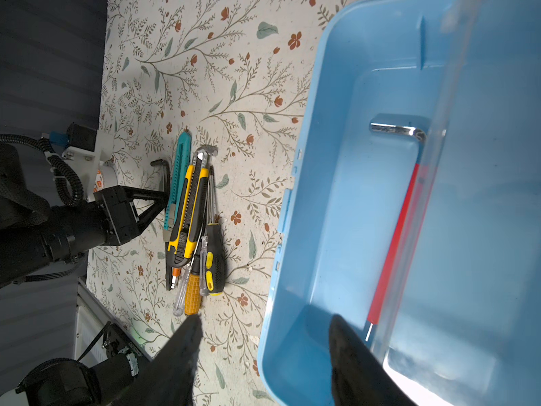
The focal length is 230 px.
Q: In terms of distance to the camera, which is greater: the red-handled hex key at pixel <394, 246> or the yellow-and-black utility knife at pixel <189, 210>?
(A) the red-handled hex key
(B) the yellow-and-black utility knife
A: B
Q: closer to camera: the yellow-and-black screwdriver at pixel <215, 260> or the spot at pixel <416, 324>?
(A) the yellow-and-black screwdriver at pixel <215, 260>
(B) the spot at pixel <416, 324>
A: B
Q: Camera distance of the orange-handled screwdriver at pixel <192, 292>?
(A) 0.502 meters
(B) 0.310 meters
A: B
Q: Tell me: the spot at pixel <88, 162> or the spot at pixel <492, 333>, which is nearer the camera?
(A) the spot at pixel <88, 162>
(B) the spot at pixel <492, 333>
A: B
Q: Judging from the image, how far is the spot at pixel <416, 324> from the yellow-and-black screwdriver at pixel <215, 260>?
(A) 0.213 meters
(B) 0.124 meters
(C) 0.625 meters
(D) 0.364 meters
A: A
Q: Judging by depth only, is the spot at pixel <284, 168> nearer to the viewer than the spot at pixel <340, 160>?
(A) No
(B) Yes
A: A
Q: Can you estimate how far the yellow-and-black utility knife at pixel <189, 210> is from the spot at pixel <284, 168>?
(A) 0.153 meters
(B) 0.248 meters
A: A
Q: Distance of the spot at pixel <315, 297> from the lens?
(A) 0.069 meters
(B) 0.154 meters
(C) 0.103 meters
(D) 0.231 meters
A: D
